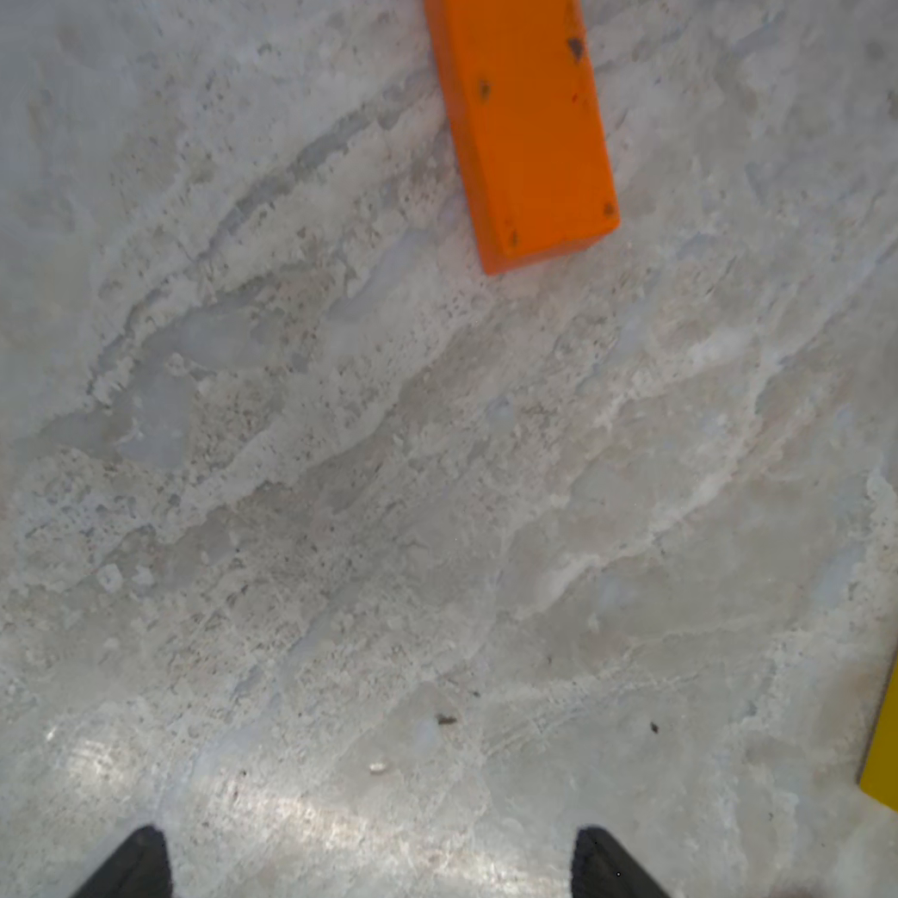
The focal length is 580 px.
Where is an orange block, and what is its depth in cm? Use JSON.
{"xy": [509, 45], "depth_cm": 12.2}
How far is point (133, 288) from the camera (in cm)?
13.2
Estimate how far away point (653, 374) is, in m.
0.148
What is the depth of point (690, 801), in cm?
16.2
